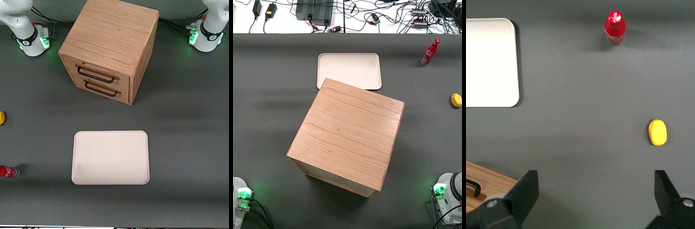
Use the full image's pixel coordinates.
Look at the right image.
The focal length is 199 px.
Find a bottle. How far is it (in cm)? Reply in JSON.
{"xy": [614, 26], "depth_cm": 42.2}
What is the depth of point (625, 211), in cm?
66.0
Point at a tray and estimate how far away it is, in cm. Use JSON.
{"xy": [485, 70], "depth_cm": 60.8}
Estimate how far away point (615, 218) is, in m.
0.67
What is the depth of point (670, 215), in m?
0.09
